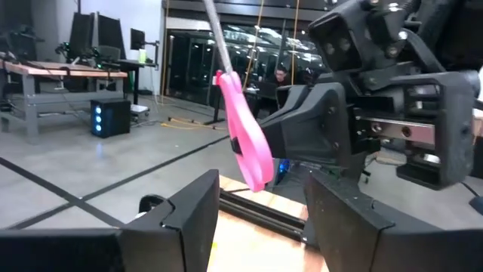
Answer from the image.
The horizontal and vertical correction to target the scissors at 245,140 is 0.009 meters left and 0.006 meters up.
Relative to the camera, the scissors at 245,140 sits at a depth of 0.141 meters.
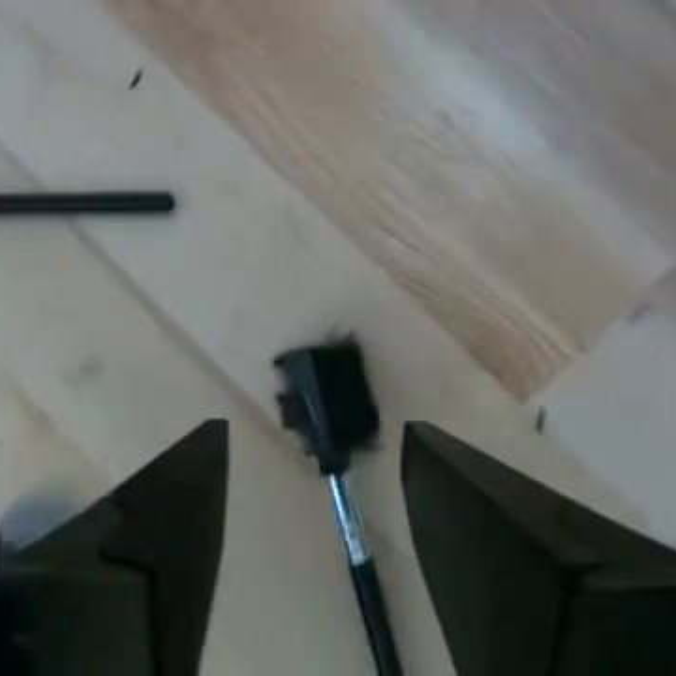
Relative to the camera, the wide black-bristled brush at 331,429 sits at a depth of 0.139 meters.
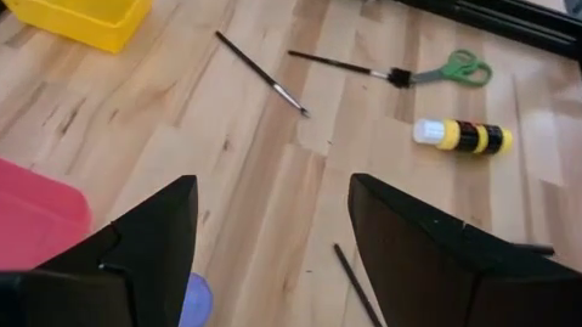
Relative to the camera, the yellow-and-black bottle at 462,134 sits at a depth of 0.414 meters.
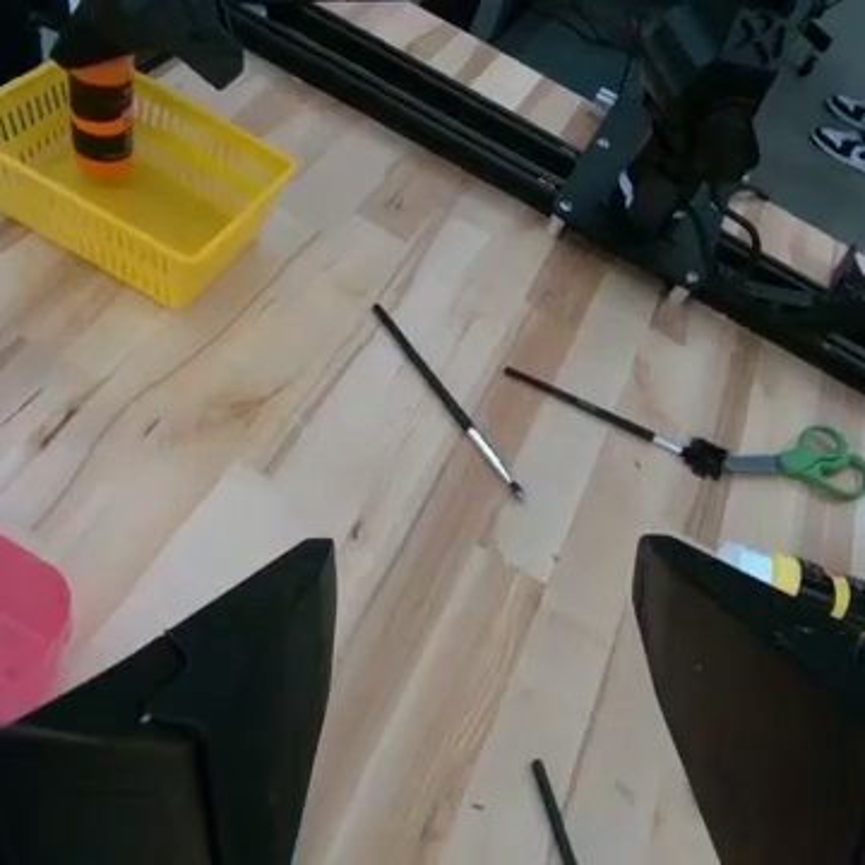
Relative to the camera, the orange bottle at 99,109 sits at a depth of 0.423 meters.
